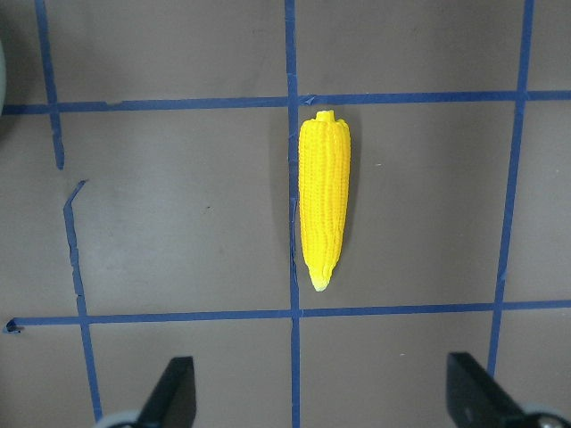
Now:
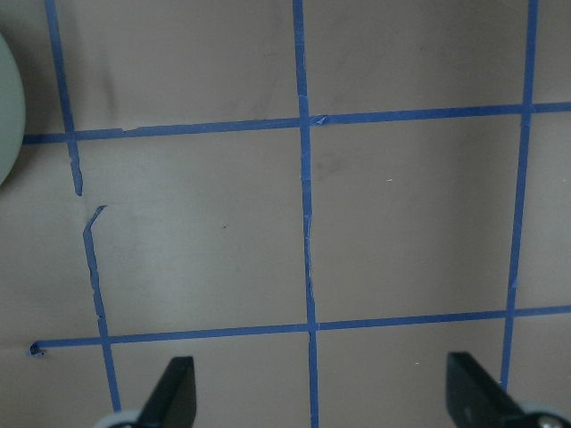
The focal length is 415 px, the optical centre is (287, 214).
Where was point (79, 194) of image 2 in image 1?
[60, 168]
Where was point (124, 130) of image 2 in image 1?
[108, 104]
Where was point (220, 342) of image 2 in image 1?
[201, 326]
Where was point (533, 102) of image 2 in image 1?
[528, 89]
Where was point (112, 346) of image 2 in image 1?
[91, 326]
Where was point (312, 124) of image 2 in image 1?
[301, 104]
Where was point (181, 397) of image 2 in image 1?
on the gripper
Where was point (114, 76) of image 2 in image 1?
[99, 47]
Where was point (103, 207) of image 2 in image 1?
[85, 182]
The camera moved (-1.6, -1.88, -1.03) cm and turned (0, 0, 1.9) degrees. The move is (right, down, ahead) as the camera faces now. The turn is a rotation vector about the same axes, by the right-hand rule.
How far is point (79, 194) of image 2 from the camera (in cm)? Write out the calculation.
Match in image 1: (60, 168)
Lens distortion: small
Corrected for the turn = (60, 168) rotated by (0, 0, -1.9) degrees = (59, 176)
Shift in x = 59 - 79 = -20 px
Pixels from centre = 59 - 287 = -228 px
Depth = (focal length * move right - pixels from centre * move ahead) / shift = (415 * (-1.6) - (-228) * (-1.03)) / (-20) = (-664 - 234.84) / (-20) = -898.84 / (-20) = 44.9 cm
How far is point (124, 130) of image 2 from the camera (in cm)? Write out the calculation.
Match in image 1: (108, 104)
Lens distortion: small
Corrected for the turn = (108, 104) rotated by (0, 0, -1.9) degrees = (104, 110)
Shift in x = 104 - 124 = -20 px
Pixels from centre = 104 - 287 = -183 px
Depth = (focal length * move right - pixels from centre * move ahead) / shift = (415 * (-1.6) - (-183) * (-1.03)) / (-20) = (-664 - 188.49) / (-20) = -852.49 / (-20) = 42.6 cm
